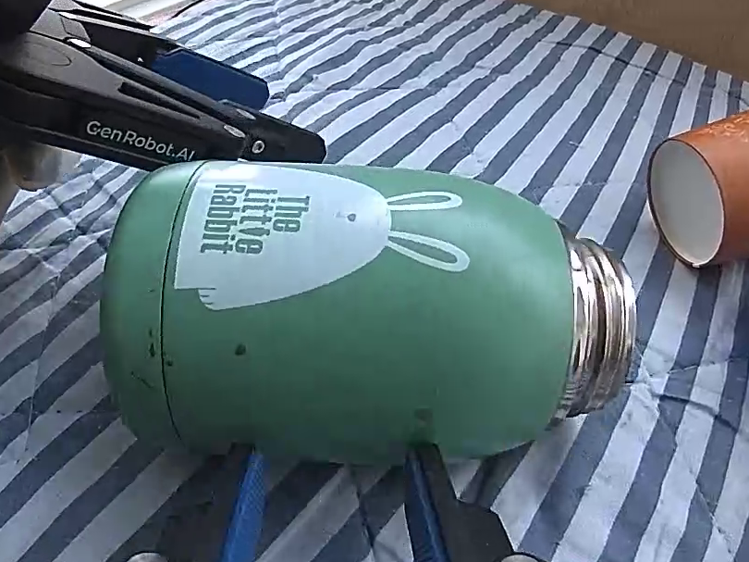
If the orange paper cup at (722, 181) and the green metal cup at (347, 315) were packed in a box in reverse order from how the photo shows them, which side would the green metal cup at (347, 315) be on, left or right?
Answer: Right.
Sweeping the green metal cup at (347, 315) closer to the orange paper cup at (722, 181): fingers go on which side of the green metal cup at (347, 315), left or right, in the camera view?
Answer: Left.
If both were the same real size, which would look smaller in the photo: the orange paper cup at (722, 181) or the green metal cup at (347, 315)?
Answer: The orange paper cup.
